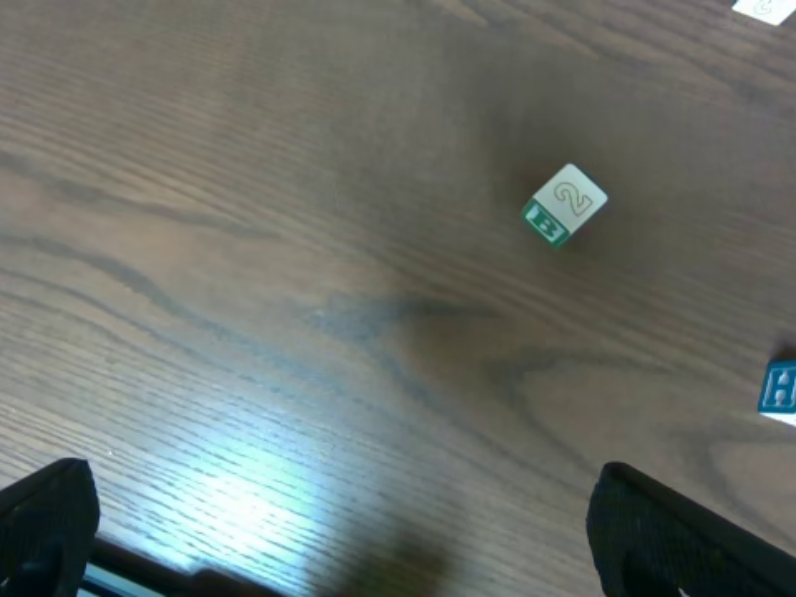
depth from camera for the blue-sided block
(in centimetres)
28.5 centimeters.

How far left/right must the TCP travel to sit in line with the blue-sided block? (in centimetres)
Right by 24.3 centimeters.

